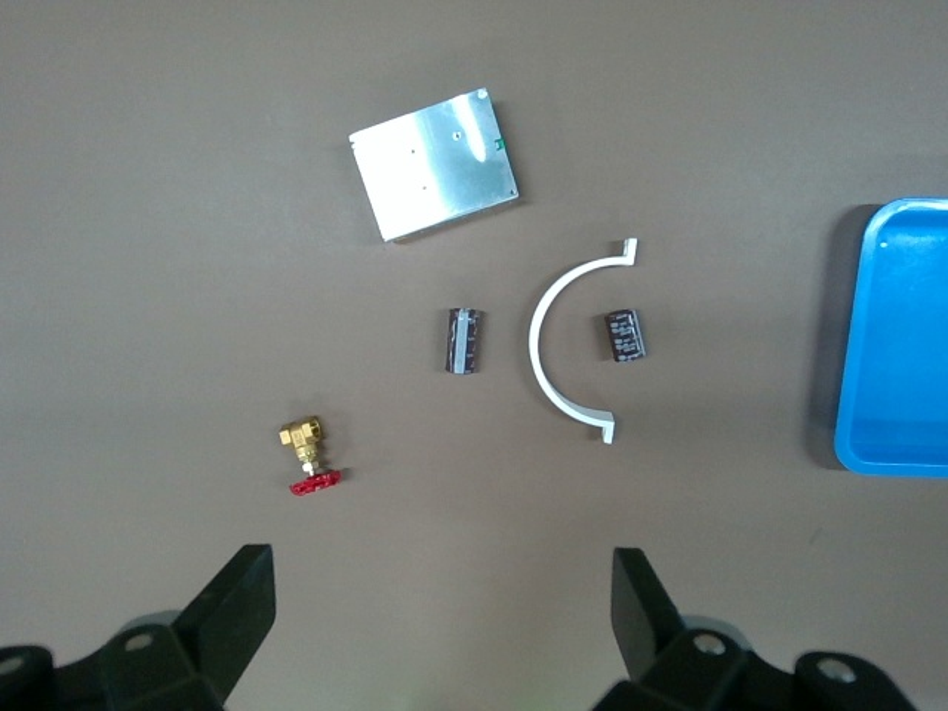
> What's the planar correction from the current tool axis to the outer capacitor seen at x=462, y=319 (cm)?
Move 0.5 centimetres left and 6.9 centimetres up.
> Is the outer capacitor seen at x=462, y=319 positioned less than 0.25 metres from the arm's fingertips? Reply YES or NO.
NO
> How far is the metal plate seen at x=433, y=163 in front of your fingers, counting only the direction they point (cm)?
Approximately 37.1 centimetres.
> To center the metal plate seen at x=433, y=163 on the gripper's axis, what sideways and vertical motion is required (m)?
Go 0.031 metres left and 0.209 metres up.
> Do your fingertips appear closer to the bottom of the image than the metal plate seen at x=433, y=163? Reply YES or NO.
YES.
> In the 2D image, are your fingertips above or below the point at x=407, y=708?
The fingertips appear above the point at x=407, y=708 in the 2D image.
